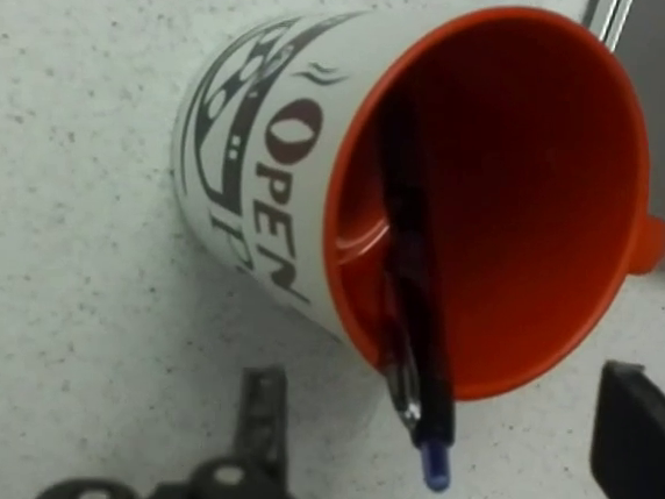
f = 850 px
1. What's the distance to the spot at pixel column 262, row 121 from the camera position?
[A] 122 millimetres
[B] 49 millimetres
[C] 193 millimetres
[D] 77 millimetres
[C]
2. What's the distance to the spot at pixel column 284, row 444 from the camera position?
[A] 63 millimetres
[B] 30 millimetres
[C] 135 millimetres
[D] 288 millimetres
[C]
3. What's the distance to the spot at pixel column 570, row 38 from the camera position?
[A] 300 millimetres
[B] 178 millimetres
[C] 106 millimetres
[B]
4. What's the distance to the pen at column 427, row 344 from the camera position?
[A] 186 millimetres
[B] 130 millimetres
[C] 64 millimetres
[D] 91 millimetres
[A]
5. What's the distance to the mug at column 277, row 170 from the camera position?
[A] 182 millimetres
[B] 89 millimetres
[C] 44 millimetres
[A]
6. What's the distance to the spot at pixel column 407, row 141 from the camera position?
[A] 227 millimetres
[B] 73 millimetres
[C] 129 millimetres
[A]
